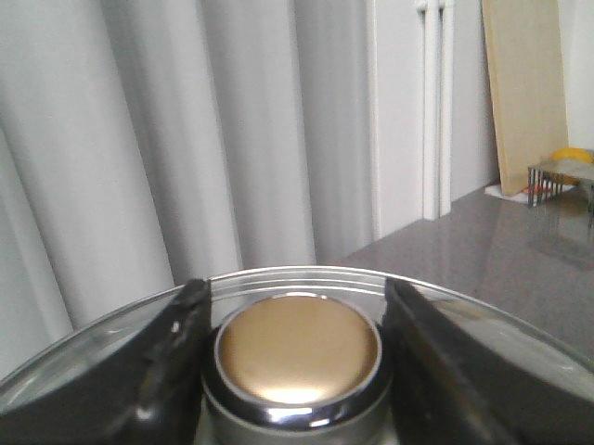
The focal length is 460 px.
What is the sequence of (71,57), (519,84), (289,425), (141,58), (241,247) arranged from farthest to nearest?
(519,84)
(241,247)
(141,58)
(71,57)
(289,425)

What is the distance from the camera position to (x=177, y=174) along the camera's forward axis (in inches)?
21.86

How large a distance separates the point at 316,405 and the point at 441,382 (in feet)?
0.076

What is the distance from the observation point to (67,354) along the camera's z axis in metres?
0.176

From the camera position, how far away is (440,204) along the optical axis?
79.8 cm

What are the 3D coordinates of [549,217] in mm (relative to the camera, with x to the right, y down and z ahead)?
(426, 23, 780)

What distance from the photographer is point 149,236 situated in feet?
1.714

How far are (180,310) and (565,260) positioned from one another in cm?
67.4

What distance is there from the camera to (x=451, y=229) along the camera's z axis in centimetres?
76.1

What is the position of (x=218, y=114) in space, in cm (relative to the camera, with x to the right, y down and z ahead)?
(-9.3, -10.6, 54.0)

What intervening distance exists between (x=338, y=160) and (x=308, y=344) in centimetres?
61.5

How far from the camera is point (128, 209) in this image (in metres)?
0.499

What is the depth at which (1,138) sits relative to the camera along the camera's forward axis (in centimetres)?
42.5

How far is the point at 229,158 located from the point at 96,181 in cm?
18.2

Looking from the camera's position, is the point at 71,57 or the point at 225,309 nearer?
the point at 225,309

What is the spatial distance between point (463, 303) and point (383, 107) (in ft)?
1.741

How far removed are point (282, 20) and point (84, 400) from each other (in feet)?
1.885

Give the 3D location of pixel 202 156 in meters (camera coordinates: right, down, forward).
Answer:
(-0.112, -0.057, 0.542)

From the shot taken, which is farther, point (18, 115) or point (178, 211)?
point (178, 211)

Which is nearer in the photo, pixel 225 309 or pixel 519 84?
pixel 225 309

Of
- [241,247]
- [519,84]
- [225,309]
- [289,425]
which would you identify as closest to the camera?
[289,425]

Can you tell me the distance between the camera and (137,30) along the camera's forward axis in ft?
1.610

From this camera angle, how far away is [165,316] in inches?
3.47
